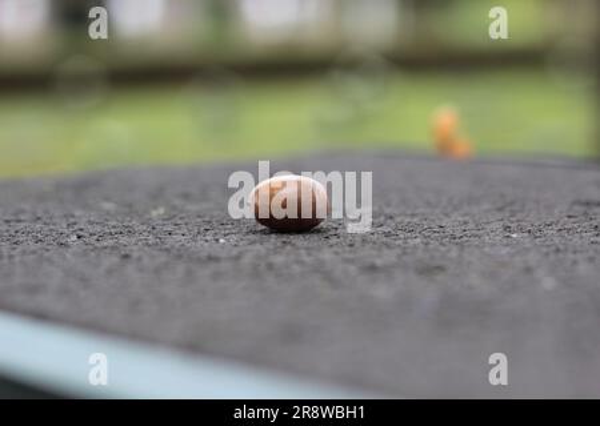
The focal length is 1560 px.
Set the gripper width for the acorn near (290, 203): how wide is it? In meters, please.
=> 0.014 m
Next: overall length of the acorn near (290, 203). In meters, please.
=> 0.019 m
